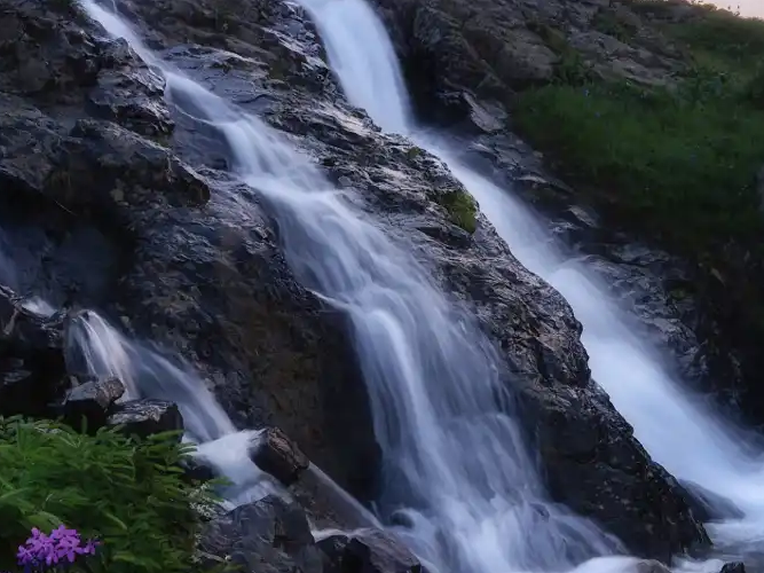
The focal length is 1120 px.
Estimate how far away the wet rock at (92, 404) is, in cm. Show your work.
Endpoints: (61, 400), (122, 400)
Actual span: about 33.7 cm
Apparent span = 122 - 61 = 61 px
Distance from the camera = focal length * actual span / apparent span = 1120 * 33.7 / 61 = 618.8 cm
